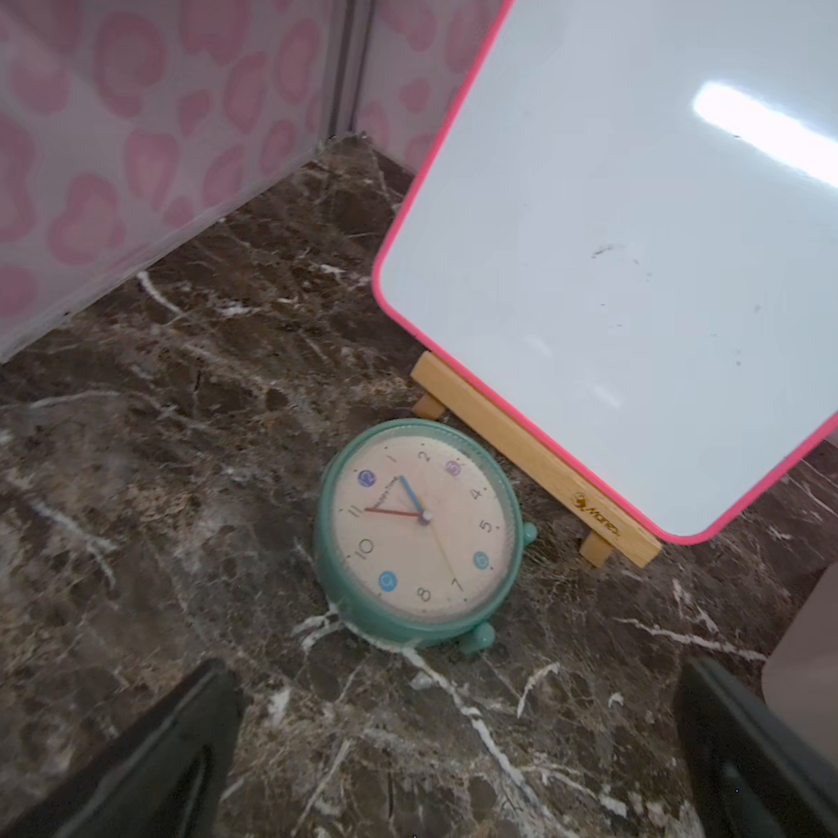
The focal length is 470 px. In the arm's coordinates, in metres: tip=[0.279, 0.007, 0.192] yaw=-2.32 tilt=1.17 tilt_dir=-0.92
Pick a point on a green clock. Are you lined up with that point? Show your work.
Green clock: at (419, 528)
Spot straight below the gripper: (325, 757)
Gap right in the picture ≈ 0.031 m
Gap up in the picture ≈ 0.102 m
Picture right, in the arm's axes = (cos(yaw), sin(yaw)) = (cos(-2.32), sin(-2.32)) = (-0.681, -0.732)
Picture up, in the arm's axes = (-sin(yaw), cos(yaw)) = (0.732, -0.681)
Move = gap right × picture right + gap up × picture up = 0.031 × (-0.681, -0.732) + 0.102 × (0.732, -0.681) = (0.054, -0.092) m
Target = tip + move = (0.279, 0.007) + (0.054, -0.092) = (0.333, -0.085) m
Distance to move = √(0.054² + (-0.092)²) = 0.107 m
Lined up (within 0.02 m)? 0.107 ≥ 0.02, so no
